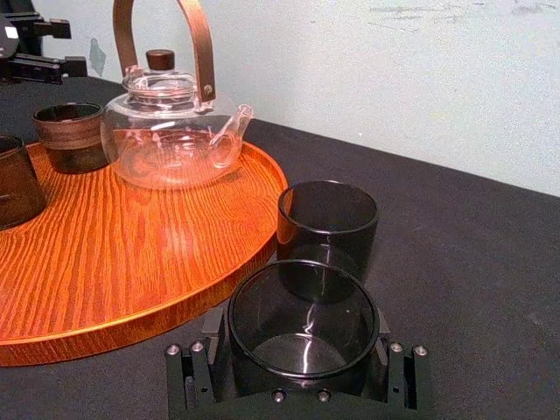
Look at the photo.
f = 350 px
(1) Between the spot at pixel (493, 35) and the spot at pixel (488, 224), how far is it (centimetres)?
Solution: It's about 19.2cm.
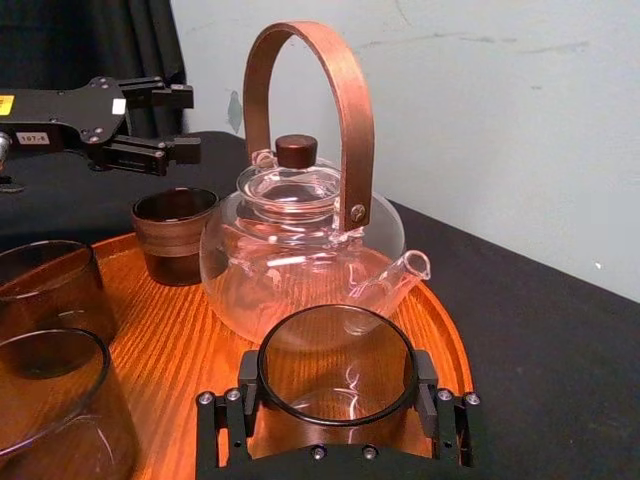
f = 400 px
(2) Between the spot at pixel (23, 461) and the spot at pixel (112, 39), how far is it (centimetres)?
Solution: It's about 92.3cm.
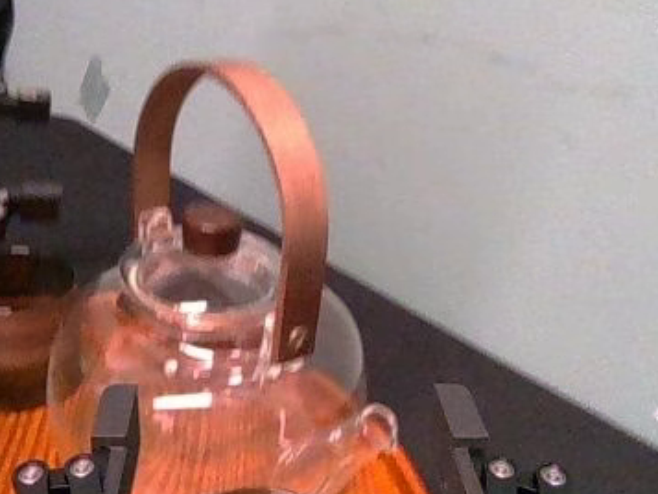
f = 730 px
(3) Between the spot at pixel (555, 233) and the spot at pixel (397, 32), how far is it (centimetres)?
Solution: It's about 16.8cm.
